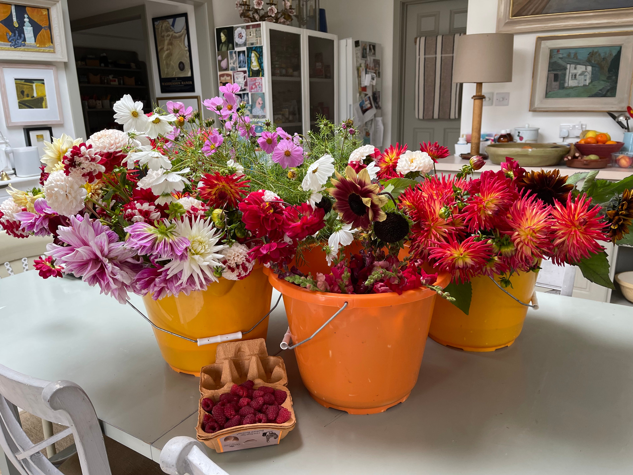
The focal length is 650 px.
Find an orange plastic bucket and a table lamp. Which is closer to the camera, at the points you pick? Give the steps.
Orange plastic bucket: pixel (359, 344), depth ≈ 104.8 cm
Table lamp: pixel (480, 71), depth ≈ 331.3 cm
Comparison: 104.8 < 331.3
Closer to the camera: orange plastic bucket
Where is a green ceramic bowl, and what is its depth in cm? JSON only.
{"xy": [527, 153], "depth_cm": 307.4}
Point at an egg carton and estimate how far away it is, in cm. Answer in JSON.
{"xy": [236, 373], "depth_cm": 115.8}
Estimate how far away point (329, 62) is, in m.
4.752
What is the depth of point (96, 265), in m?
1.015
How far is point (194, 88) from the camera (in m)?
4.394
